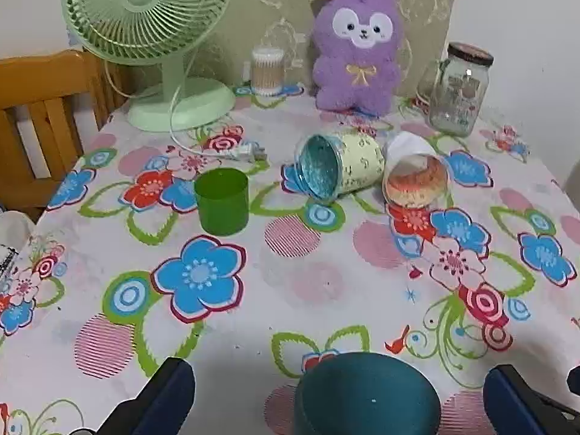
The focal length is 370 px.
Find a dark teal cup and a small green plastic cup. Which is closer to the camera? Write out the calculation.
Dark teal cup: pixel (364, 411), depth ≈ 14.2 cm
Small green plastic cup: pixel (219, 189), depth ≈ 34.7 cm
Compare the depths: 14.2 < 34.7
Closer: dark teal cup
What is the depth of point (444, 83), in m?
0.503
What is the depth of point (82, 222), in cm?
33.5
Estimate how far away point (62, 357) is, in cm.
23.4
